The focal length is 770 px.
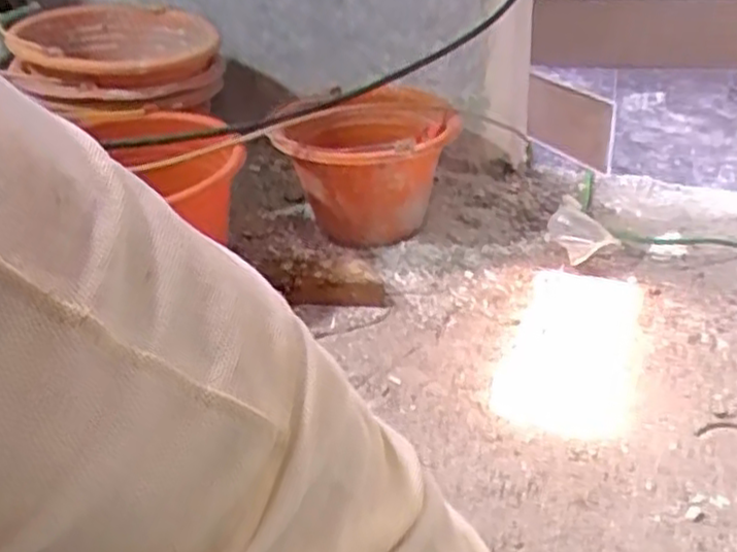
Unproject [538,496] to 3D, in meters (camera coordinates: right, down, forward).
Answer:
(0.158, 0.206, 0.720)

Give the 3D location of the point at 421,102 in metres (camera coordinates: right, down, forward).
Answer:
(0.077, -0.255, 1.133)

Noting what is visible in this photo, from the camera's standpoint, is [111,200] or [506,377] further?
[506,377]

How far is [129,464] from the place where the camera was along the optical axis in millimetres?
167

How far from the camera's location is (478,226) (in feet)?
3.80

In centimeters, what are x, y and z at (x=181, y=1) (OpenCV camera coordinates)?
(-30.7, -45.2, 127.1)

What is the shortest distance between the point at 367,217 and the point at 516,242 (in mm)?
220

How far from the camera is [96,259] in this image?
0.588 ft

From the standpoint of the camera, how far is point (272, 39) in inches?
50.22

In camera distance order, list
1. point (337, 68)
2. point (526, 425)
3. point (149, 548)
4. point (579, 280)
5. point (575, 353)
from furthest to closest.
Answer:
1. point (337, 68)
2. point (579, 280)
3. point (575, 353)
4. point (526, 425)
5. point (149, 548)

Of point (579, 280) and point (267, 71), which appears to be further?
point (267, 71)

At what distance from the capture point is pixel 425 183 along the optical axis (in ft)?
3.60

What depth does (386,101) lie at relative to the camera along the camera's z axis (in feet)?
3.75

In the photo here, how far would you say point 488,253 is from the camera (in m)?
1.09

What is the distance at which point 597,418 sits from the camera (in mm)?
806

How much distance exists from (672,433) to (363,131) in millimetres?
640

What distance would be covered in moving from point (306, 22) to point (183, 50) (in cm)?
21.9

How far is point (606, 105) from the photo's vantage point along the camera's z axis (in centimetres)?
211.2

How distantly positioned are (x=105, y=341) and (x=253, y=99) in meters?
1.25

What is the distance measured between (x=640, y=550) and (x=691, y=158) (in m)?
1.26

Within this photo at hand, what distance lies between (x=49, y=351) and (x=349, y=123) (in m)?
1.07

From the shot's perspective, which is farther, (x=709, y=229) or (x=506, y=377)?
(x=709, y=229)

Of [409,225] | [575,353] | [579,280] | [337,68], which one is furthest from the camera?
[337,68]
